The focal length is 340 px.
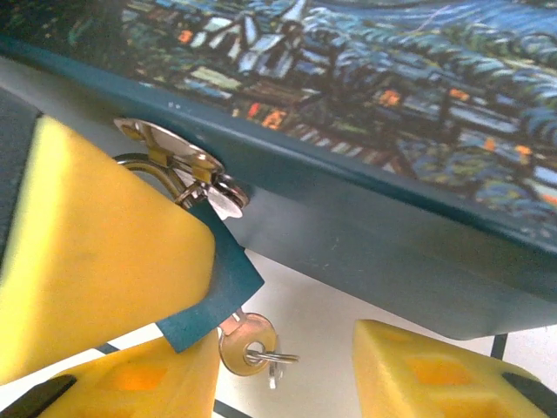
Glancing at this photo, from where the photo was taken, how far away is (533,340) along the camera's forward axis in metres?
0.120

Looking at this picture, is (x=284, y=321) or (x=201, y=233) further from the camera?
(x=284, y=321)

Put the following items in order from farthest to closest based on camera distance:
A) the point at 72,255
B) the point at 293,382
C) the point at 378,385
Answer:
1. the point at 293,382
2. the point at 378,385
3. the point at 72,255

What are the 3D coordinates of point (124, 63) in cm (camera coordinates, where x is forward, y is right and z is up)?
(6.4, -2.9, 2.8)

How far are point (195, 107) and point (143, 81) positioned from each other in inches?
0.47

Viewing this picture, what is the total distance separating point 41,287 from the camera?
0.140 feet

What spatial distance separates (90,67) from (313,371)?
0.369 feet

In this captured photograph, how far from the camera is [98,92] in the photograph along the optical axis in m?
0.065

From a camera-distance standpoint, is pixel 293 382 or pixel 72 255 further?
pixel 293 382

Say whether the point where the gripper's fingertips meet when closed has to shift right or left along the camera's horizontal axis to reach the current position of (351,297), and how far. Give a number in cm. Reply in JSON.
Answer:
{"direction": "right", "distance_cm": 2.5}

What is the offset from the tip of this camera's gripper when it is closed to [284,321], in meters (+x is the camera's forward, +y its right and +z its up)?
(0.035, 0.000, -0.006)

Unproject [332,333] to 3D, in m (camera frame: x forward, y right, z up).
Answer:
(0.125, 0.020, -0.044)

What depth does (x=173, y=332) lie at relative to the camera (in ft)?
0.235

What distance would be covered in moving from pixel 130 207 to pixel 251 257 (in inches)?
3.34

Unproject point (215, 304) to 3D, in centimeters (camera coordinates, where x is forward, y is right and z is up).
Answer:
(7.5, -1.4, -2.0)

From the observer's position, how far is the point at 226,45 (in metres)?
0.064

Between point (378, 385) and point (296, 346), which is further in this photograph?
point (296, 346)

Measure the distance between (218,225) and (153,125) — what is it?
0.025 m

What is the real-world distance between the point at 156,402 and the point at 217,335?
0.034 m

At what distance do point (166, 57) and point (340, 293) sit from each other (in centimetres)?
9.9

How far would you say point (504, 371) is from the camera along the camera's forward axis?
0.207 feet

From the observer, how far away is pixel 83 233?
47mm

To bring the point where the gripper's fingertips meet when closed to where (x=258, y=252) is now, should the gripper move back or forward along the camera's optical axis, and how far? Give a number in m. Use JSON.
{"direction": "forward", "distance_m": 0.039}

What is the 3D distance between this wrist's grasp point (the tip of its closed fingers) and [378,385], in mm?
30

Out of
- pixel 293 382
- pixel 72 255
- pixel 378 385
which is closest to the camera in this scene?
pixel 72 255

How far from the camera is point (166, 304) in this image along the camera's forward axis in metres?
0.063

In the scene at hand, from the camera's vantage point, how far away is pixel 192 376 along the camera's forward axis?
70mm
